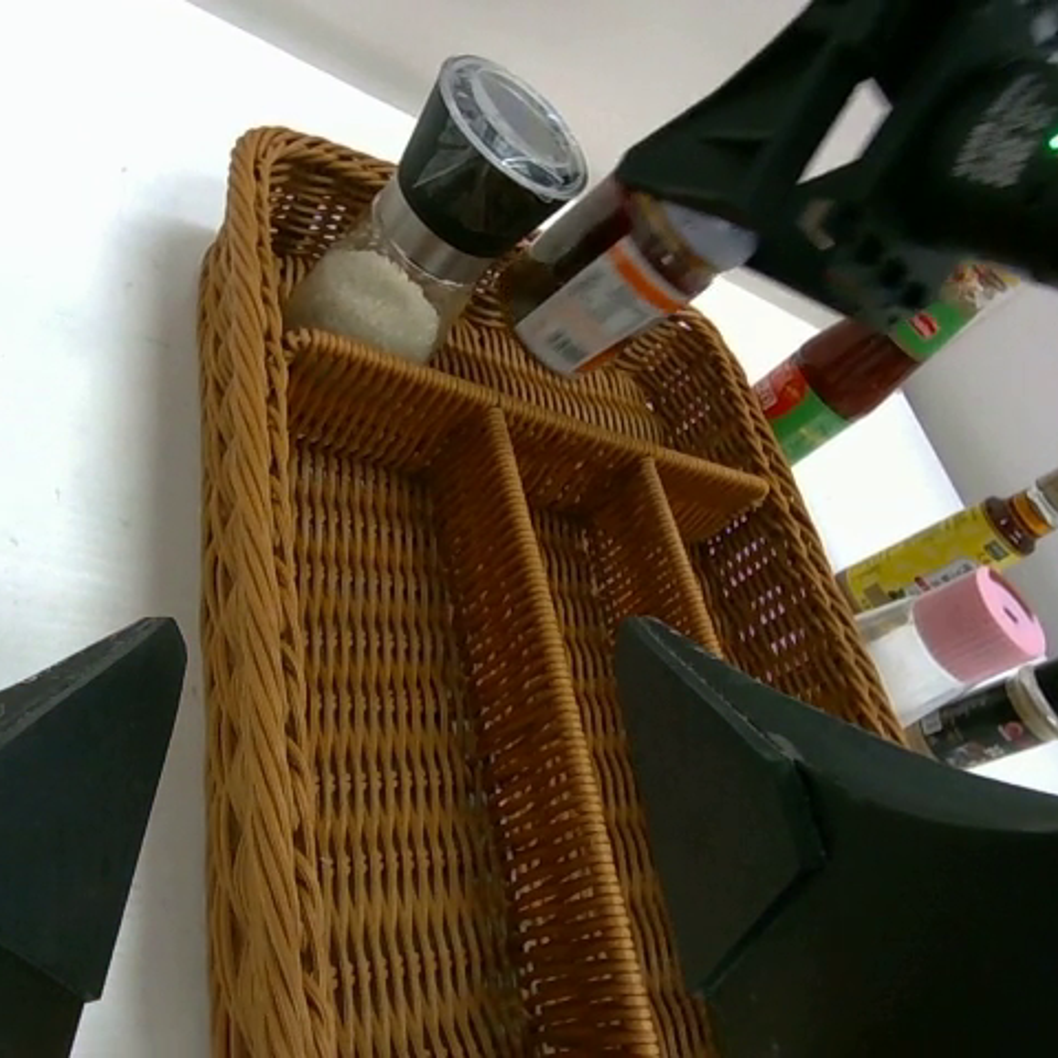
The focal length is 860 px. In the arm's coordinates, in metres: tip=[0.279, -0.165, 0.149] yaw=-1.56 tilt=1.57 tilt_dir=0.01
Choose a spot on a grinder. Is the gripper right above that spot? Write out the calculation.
Grinder: pixel (461, 188)
Going straight down, the gripper lands at: (149, 856)
Offset right in the picture ~ 0.024 m
Offset up in the picture ~ 0.187 m
Picture right, in the arm's axes = (cos(yaw), sin(yaw)) = (cos(-1.56), sin(-1.56)) = (0.011, -1.000)
Picture up, in the arm's axes = (-sin(yaw), cos(yaw)) = (1.000, 0.011)
Move = offset right * picture right + offset up * picture up = 0.024 * (0.011, -1.000) + 0.187 * (1.000, 0.011) = (0.187, -0.022) m
New position = tip + move = (0.279, -0.165) + (0.187, -0.022) = (0.466, -0.187) m
Distance to move = sqrt(0.187**2 + (-0.022)**2) = 0.188 m
Lined up (within 0.02 m)? 0.188 >= 0.02, so no
